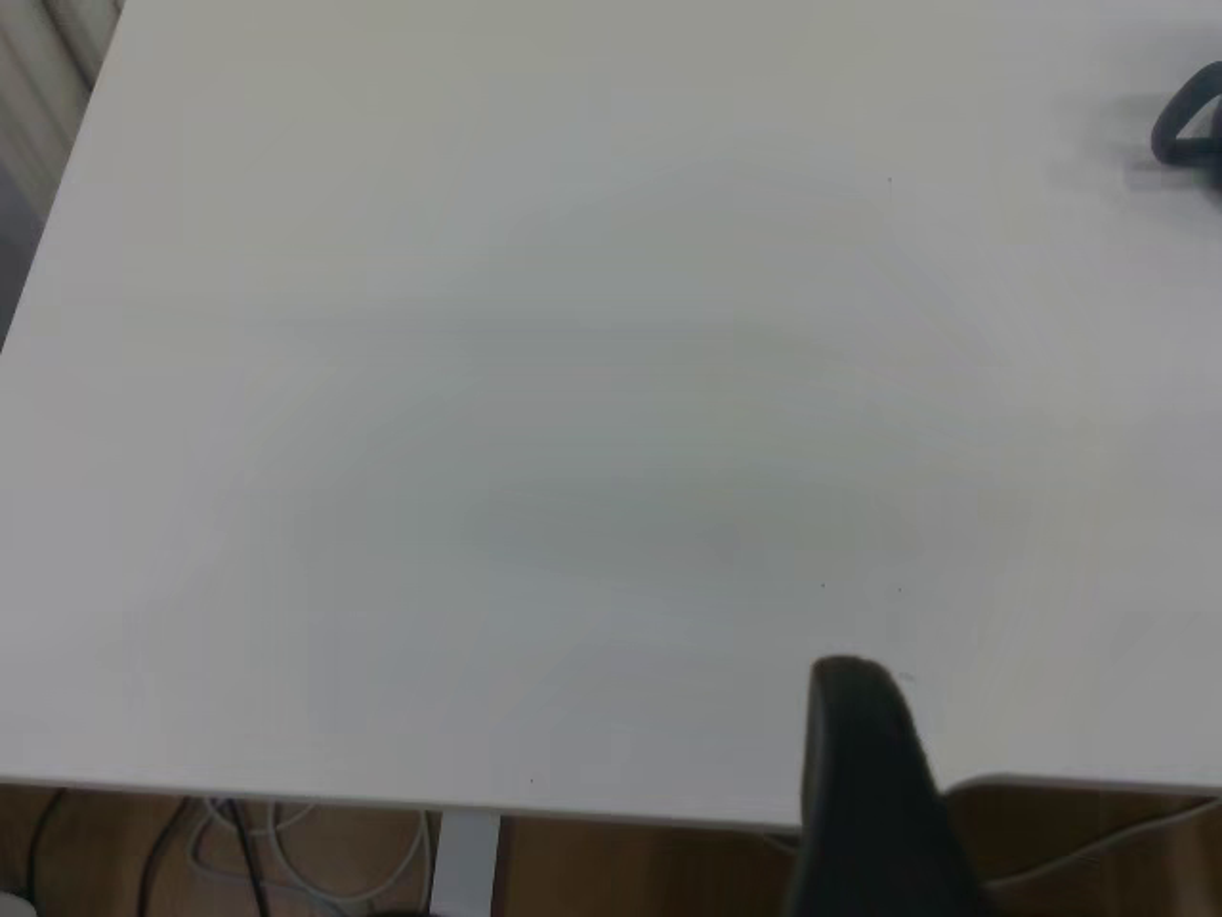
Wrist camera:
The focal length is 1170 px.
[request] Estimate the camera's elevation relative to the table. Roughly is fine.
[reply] 46 cm
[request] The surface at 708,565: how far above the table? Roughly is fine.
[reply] 0 cm
